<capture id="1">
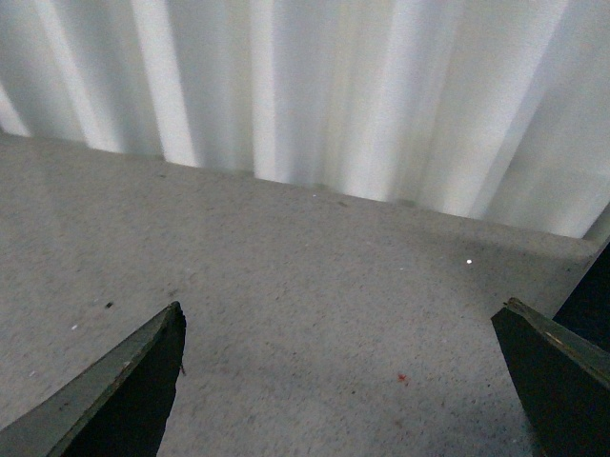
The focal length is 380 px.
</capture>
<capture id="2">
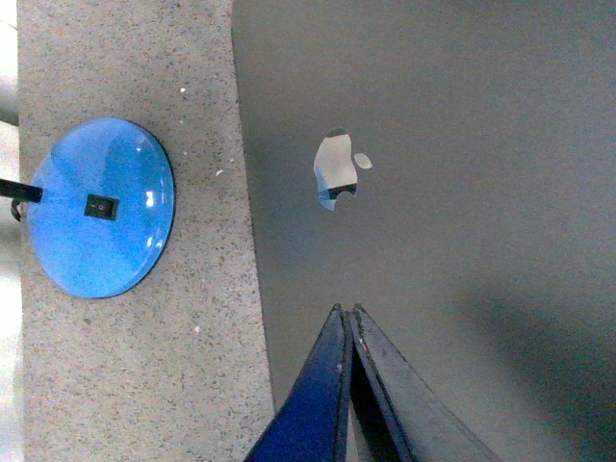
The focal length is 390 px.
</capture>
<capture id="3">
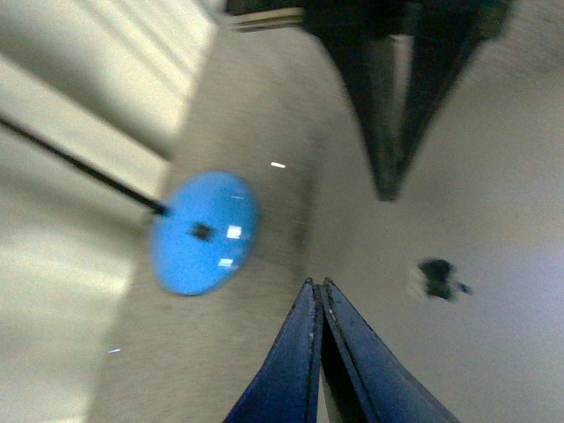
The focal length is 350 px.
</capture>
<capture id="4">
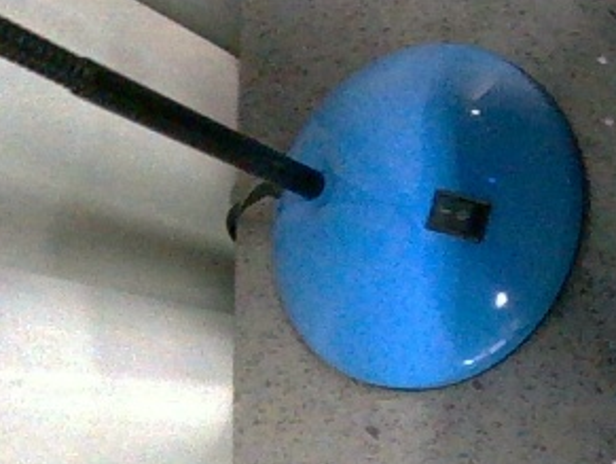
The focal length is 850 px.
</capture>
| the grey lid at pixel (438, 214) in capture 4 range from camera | 0.296 metres |
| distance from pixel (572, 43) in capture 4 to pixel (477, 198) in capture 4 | 0.077 metres |
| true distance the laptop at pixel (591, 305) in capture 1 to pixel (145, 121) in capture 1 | 0.626 metres |
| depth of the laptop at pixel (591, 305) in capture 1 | 0.310 metres |
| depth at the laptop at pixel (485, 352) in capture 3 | 0.201 metres |
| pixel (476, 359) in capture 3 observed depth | 0.202 metres |
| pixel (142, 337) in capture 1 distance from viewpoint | 0.080 metres |
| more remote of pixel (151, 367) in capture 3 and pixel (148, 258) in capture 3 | Pixel (148, 258) in capture 3 |
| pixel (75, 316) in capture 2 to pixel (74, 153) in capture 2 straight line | 0.126 metres |
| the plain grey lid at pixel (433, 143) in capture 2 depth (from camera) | 0.201 metres |
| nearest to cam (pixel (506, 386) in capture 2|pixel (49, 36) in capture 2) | Pixel (506, 386) in capture 2 |
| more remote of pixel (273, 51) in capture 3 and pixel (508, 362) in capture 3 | Pixel (273, 51) in capture 3 |
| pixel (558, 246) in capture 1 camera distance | 0.528 metres |
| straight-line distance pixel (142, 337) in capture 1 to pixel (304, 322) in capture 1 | 0.322 metres |
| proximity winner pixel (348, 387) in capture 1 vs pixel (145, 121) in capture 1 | Pixel (348, 387) in capture 1 |
